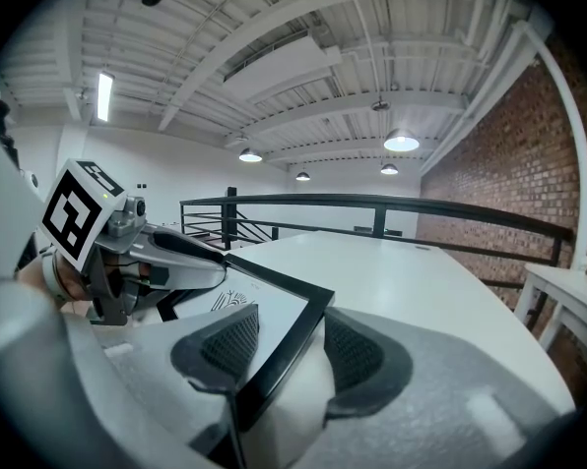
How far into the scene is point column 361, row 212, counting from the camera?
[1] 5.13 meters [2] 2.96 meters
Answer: [1] 5.13 meters
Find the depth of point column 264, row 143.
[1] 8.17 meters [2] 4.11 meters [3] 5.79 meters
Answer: [2] 4.11 meters
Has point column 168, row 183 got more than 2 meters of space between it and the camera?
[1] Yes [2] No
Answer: [1] Yes
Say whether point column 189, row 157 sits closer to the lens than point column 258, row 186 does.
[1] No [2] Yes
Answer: [2] Yes
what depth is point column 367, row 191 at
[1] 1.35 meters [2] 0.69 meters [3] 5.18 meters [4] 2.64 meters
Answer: [3] 5.18 meters
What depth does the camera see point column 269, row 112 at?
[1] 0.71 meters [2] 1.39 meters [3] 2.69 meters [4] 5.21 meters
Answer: [3] 2.69 meters
